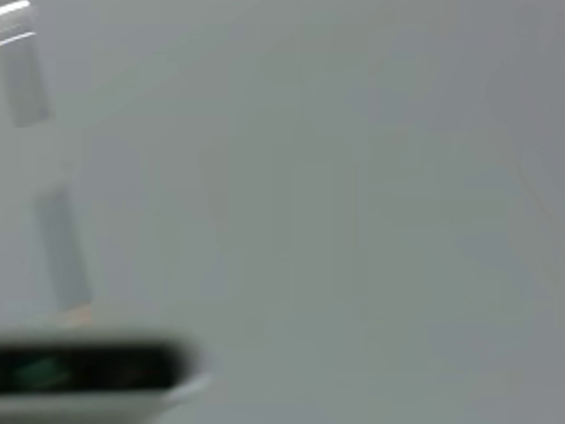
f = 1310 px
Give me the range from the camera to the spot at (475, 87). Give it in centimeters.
82.0cm from the camera.

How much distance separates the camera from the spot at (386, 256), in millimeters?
808mm, roughly.

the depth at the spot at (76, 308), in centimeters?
Close to 77.2cm.

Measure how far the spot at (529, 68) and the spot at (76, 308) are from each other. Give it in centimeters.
Best guess: 31.7cm.

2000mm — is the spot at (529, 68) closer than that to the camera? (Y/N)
Y

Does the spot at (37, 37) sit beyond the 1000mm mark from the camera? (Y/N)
N

